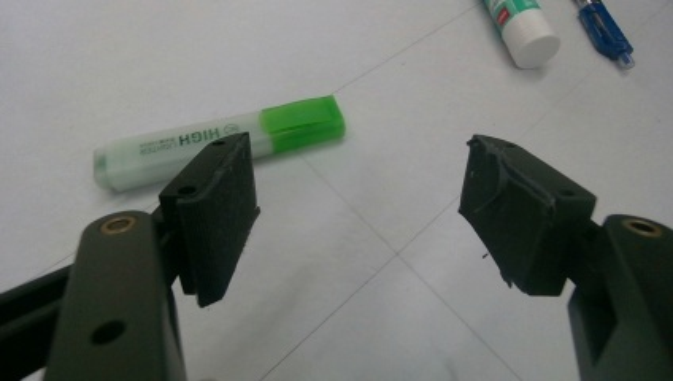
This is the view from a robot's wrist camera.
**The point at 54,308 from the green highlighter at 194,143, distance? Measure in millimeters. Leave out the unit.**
110

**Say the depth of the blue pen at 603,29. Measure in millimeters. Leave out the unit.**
232

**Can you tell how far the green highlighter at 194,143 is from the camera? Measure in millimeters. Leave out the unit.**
164

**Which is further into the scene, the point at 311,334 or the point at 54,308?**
point at 311,334

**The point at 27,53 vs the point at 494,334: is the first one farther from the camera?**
yes

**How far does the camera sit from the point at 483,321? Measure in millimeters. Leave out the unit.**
144

